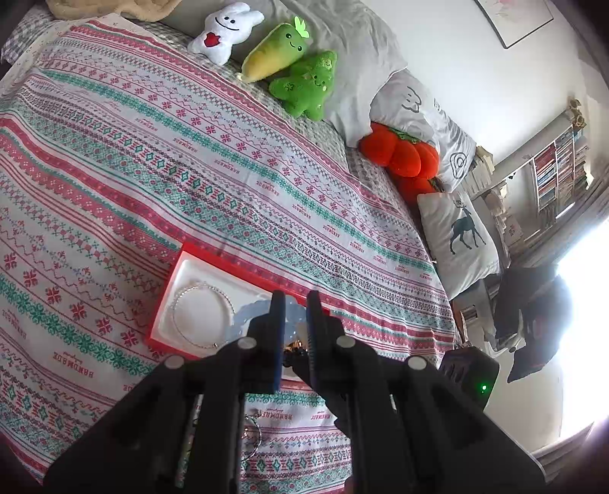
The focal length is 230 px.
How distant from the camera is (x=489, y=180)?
90.3cm

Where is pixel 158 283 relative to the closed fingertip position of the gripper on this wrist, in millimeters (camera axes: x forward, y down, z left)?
(76, 10, 137)

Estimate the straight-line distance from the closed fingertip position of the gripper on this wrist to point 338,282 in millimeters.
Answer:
258

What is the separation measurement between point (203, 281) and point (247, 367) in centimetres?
14.9

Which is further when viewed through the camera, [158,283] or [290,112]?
[290,112]

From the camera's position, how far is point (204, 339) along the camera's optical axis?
179 millimetres

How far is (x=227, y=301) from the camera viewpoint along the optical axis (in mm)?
210

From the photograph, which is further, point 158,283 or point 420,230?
point 420,230

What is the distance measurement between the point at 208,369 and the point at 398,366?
6.3 centimetres

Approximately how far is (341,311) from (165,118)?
397 mm

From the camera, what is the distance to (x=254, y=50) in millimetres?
411

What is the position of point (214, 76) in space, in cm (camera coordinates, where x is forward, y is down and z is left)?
(33.4, -29.8, 14.6)

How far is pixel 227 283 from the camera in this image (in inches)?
8.49

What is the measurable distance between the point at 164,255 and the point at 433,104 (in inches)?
44.42

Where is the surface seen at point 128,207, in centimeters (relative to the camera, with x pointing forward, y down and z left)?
(19.9, -3.3, 17.3)

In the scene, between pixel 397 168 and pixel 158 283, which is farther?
pixel 397 168

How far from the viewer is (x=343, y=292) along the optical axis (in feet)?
1.206

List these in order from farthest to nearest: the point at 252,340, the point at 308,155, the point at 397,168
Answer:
the point at 397,168 → the point at 308,155 → the point at 252,340

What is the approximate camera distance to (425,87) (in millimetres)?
749

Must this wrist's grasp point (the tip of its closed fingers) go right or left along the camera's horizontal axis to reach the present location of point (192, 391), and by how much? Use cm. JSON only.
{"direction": "left", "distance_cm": 3.3}

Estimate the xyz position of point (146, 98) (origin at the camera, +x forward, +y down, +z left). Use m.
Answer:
(0.256, -0.214, 0.224)

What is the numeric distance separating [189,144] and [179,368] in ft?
1.039

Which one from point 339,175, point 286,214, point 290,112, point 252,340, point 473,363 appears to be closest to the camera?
point 252,340

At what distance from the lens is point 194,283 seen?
0.643ft

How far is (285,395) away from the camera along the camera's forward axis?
0.226 meters

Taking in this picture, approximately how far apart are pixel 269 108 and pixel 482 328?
1609mm

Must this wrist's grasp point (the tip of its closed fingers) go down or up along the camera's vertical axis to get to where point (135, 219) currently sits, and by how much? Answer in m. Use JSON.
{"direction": "up", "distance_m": 0.055}
